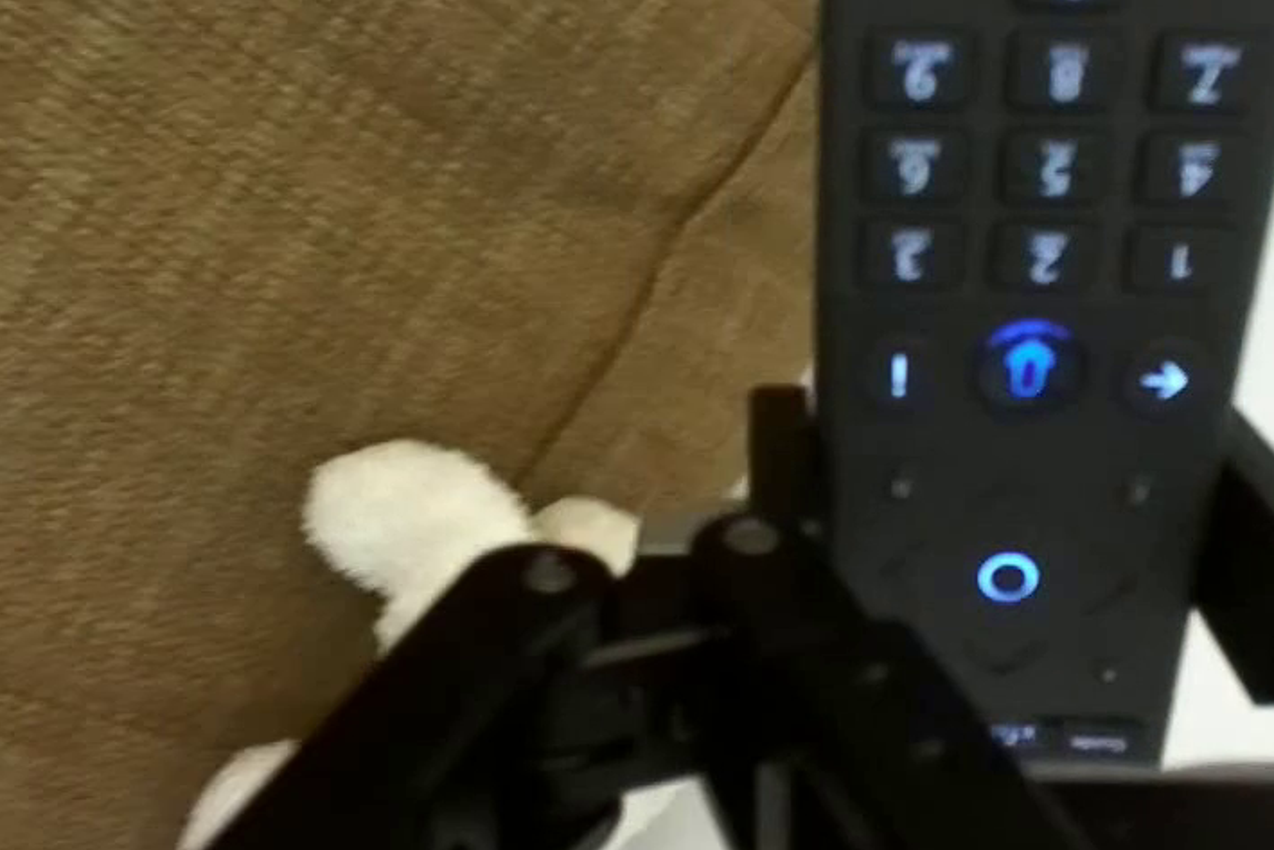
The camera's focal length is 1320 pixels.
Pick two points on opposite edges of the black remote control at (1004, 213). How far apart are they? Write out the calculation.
Actual size ≈ 4.5 cm
Endpoints: (820, 206), (1267, 224)
Size in the image = √((1267 − 820)² + (224 − 206)²) = 447 px
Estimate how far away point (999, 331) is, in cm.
13.8
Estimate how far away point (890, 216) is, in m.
0.134
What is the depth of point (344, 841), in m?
0.086
